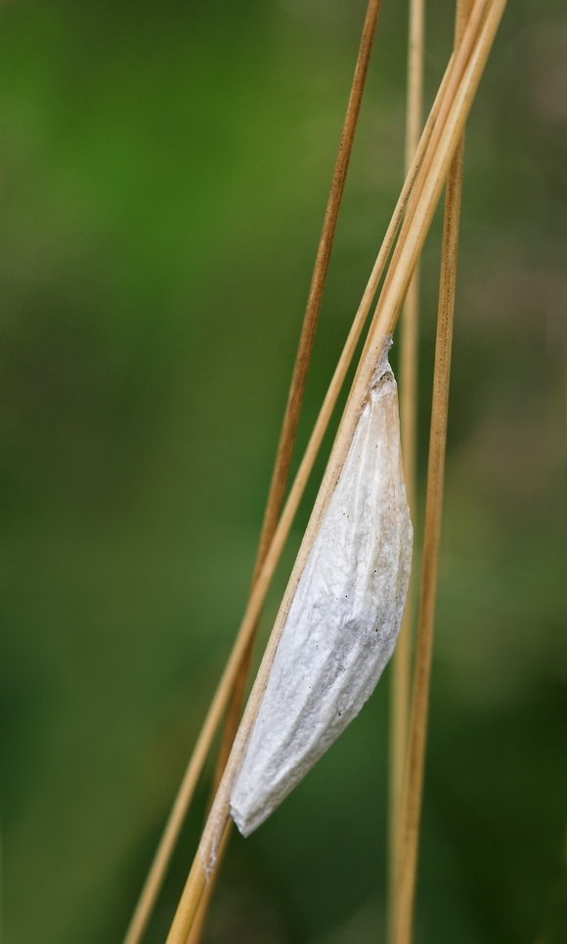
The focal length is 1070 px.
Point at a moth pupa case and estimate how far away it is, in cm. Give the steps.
Position in the image: (335, 613)
Endpoints: (249, 832), (390, 343)
Span in pixels = √((390 - 249)² + (832 - 343)²) = 509 px
Actual span ≈ 2.9 cm
Distance from the camera = focal length · actual span / span in pixels = 1070 · 2.9 / 509 = 6.1 cm
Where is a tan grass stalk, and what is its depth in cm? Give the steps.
Position in the image: (345, 438)
Endpoints: (174, 937), (496, 0)
Span in pixels = √((496 - 174)² + (937 - 0)²) = 991 px
Actual span ≈ 5.3 cm
Distance from the camera = focal length · actual span / span in pixels = 1070 · 5.3 / 991 = 5.7 cm
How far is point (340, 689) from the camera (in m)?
0.061
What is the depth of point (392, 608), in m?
0.060
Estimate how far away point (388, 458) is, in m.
0.060
